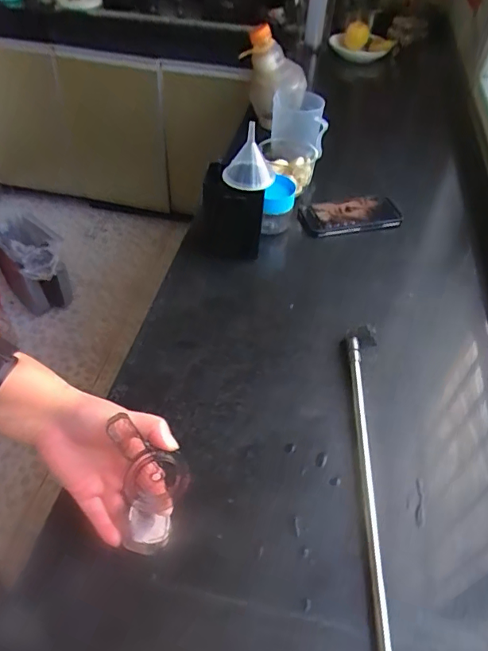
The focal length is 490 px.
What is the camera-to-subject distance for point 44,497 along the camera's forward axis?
4.817ft

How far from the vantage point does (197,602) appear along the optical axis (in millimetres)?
435

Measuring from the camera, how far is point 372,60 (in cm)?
128.5

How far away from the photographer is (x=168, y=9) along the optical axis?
6.109 ft

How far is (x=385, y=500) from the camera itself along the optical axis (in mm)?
511

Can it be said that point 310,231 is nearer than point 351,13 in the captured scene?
Yes

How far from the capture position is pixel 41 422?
1.353 ft

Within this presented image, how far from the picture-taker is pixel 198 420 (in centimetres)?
56.2

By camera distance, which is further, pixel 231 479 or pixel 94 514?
pixel 231 479

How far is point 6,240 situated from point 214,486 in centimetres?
156.8

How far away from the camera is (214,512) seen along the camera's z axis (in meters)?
0.49

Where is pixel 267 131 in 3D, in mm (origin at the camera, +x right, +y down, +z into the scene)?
(53, -434, 1090)

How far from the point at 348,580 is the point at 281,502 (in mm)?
92

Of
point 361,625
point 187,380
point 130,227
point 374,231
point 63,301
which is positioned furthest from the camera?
point 130,227

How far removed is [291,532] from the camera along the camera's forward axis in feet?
1.57

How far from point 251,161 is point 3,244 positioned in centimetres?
136.8

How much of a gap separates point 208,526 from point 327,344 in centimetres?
27.8

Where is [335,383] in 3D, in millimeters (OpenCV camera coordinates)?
(113, 73, 604)

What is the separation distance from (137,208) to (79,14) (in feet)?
2.69

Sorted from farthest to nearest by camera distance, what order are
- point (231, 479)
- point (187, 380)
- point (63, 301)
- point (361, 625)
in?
point (63, 301) → point (187, 380) → point (231, 479) → point (361, 625)

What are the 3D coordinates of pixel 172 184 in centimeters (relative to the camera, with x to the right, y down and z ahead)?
(-32.7, -64.1, 220.7)

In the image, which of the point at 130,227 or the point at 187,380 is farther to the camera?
the point at 130,227

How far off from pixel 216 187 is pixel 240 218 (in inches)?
2.31
